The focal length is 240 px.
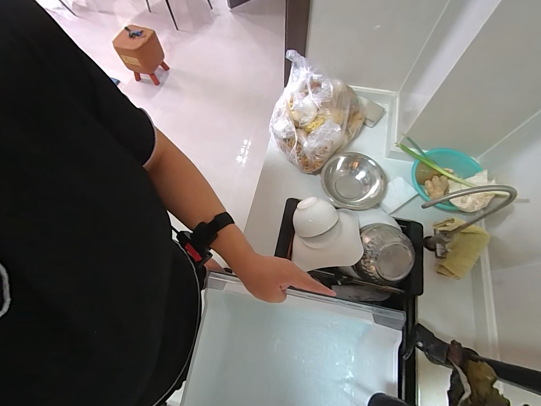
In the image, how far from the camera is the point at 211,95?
2.11m

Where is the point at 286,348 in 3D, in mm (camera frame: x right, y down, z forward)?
(36, 325, 543)

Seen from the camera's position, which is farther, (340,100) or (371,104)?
(371,104)

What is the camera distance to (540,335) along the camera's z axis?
45.7 cm

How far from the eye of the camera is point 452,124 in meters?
0.60

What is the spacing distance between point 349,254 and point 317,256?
76 millimetres

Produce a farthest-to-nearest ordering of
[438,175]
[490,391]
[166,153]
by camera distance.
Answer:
[438,175] > [166,153] > [490,391]

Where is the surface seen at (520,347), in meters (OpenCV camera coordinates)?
(0.487, 0.280, 0.472)

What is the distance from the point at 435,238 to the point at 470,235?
8.8 cm

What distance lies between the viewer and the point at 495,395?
26.1 cm

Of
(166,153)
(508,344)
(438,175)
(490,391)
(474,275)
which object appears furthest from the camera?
(438,175)

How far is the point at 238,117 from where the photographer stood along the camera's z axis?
205.9 cm

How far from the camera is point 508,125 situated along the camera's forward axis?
547mm

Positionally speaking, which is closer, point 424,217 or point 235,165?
point 424,217

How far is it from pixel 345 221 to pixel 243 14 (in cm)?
258.3

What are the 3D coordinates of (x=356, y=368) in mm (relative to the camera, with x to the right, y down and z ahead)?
(186, 356, 522)

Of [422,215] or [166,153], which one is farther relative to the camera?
[422,215]

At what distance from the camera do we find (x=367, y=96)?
0.83 meters

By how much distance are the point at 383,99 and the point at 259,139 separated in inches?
46.53

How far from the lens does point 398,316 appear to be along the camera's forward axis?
15.84 inches

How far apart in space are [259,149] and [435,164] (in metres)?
1.32

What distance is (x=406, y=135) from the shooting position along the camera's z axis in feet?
2.17

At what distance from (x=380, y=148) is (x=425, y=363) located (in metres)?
0.56
